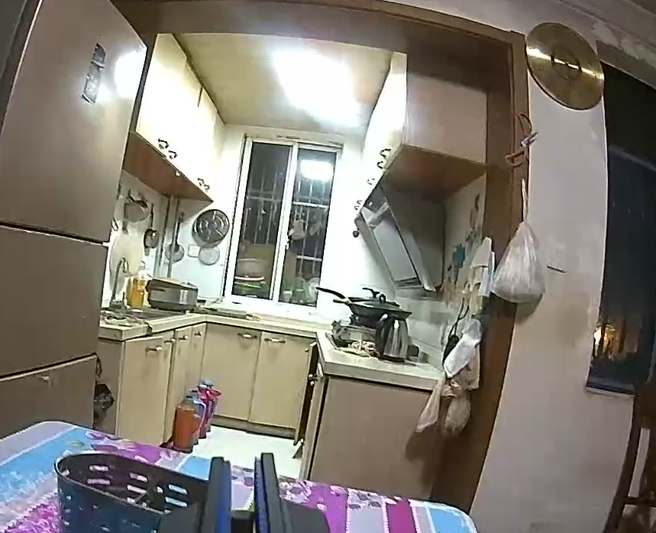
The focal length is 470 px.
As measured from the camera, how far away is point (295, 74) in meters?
2.741

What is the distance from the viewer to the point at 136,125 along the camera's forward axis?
6.319 ft

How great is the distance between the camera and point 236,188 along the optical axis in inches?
146.54

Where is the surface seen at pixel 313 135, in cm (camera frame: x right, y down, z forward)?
(-9.0, -108.7, 378.6)

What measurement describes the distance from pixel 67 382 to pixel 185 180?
77.91 inches

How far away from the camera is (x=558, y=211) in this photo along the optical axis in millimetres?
1524

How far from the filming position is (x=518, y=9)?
1577mm

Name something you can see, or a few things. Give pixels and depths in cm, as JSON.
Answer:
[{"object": "utensil holder", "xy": [119, 511], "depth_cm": 28.7}]

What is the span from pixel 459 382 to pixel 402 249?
48.02 inches

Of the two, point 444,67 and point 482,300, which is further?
point 444,67

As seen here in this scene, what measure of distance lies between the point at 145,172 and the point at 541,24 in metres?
2.323

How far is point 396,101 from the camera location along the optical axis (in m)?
2.051

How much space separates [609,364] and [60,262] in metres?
1.897

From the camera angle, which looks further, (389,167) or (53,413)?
(389,167)

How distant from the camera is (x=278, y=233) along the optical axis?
379.8 centimetres

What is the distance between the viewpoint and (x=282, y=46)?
7.859 ft

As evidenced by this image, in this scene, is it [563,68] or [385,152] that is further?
[385,152]

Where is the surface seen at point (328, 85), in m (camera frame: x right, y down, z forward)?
(0.042, -1.159, 2.852)
